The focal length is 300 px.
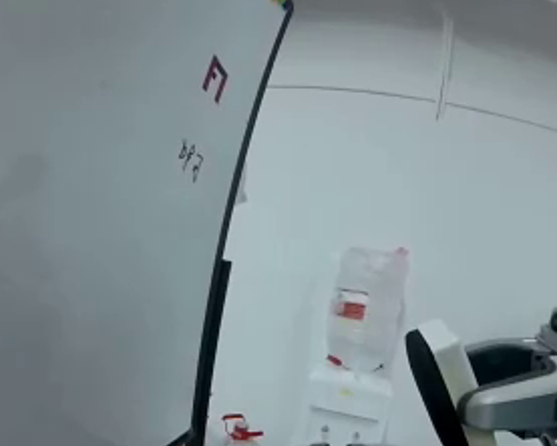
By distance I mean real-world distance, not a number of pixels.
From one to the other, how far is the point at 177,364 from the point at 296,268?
2.962 ft

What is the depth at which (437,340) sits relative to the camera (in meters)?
0.169

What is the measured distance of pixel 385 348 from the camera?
1.029 metres

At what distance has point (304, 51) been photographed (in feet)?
5.457

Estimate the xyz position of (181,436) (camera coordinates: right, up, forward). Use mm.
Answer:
(-193, -375, 463)

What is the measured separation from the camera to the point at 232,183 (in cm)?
57.2

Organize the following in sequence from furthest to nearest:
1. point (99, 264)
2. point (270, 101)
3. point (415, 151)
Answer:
point (270, 101) > point (415, 151) > point (99, 264)

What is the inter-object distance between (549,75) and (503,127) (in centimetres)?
51.6

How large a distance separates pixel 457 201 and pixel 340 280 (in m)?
0.635

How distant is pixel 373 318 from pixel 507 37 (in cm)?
173.7

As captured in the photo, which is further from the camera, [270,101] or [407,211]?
[270,101]

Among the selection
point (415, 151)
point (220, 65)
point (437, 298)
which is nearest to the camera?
point (220, 65)

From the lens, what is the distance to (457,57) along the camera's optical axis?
4.592 feet

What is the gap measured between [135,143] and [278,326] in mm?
1089

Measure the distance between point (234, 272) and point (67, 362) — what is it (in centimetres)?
115.0

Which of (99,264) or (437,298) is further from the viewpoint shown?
(437,298)

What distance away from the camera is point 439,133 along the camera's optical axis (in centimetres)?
131.0

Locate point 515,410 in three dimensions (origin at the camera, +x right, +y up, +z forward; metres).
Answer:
(0.144, -0.110, 0.125)

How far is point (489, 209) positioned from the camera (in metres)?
1.147

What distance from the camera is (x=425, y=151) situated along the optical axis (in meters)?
1.304

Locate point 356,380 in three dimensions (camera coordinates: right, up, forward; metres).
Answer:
(0.272, -0.563, 0.960)

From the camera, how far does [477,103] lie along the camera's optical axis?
1301mm

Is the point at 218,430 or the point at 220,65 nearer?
the point at 220,65
